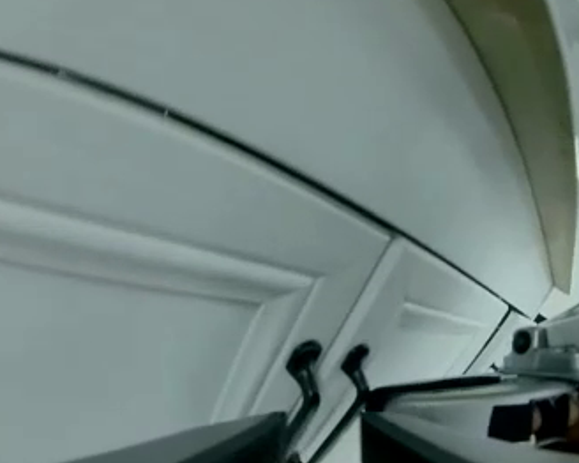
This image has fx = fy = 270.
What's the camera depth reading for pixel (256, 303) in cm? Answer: 9.6
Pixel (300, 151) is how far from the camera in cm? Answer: 7.9
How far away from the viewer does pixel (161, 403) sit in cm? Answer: 9.0
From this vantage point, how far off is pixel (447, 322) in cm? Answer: 18.4
